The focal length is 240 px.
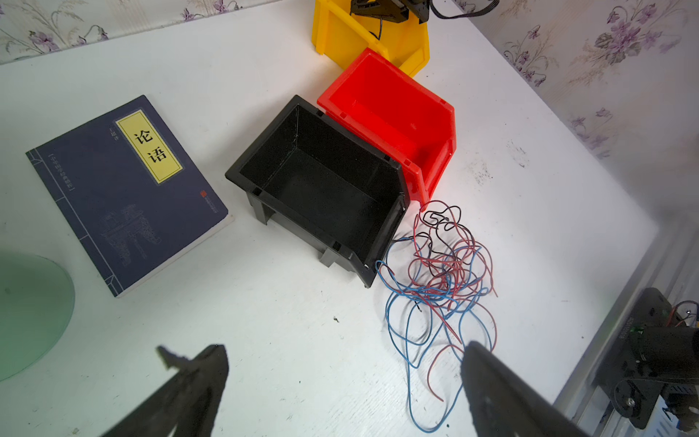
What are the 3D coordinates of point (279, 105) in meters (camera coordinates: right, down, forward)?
(-0.096, -0.151, 0.358)

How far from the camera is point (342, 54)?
0.39 meters

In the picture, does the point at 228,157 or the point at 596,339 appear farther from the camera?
the point at 596,339

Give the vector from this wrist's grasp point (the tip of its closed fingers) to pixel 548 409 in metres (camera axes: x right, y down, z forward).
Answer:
(0.052, -0.004, -0.033)

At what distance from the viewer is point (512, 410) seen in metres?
0.07

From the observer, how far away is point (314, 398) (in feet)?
0.83

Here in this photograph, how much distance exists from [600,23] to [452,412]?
68.4 centimetres

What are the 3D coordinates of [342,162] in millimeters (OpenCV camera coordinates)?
(-3, -63, 311)

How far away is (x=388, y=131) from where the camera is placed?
38.4 centimetres

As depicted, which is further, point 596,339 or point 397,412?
point 596,339

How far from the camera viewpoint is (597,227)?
0.42 m

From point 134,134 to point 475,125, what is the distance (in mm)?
504

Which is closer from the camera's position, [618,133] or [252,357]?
[252,357]

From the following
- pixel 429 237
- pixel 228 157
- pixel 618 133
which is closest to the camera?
pixel 228 157

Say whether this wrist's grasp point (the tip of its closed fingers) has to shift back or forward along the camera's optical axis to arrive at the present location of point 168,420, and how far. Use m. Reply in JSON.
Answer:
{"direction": "back", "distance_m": 0.030}

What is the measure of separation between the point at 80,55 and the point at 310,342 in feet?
1.47

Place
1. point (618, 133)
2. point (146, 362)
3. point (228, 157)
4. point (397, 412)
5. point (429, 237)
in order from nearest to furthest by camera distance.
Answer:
1. point (146, 362)
2. point (397, 412)
3. point (228, 157)
4. point (429, 237)
5. point (618, 133)

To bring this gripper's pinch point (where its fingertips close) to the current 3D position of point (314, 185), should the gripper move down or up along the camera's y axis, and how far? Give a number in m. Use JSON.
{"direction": "up", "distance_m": 0.087}

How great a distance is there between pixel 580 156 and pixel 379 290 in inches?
19.08

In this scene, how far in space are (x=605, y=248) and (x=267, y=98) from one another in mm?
591

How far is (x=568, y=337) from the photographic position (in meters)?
0.34

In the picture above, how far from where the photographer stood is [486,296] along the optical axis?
33.3cm

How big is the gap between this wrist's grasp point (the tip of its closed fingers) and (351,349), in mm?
201

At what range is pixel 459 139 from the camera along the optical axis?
0.42m

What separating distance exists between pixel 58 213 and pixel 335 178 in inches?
11.71

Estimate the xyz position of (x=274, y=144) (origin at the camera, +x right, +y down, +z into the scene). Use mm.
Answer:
(-78, -73, 272)

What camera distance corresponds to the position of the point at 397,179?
28.4 centimetres
